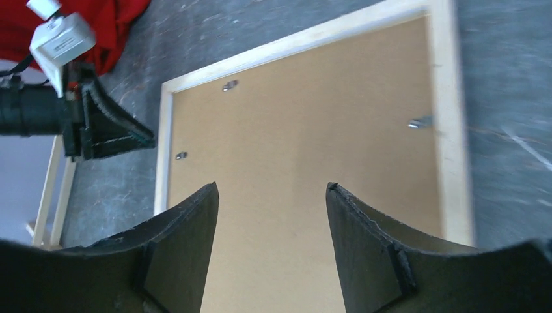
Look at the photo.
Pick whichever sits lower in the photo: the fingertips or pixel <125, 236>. pixel <125, 236>
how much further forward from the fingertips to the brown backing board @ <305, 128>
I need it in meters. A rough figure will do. 0.11 m
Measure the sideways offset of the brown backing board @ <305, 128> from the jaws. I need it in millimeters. 31 mm to the right
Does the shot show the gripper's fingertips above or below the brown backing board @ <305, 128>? below
